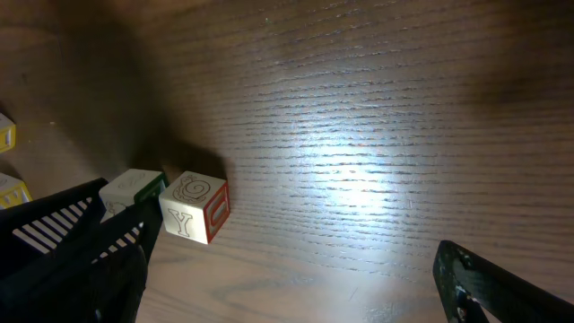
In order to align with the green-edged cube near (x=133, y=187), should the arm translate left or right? Left.
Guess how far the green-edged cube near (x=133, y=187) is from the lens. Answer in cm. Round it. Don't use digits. Eighteen centimetres.
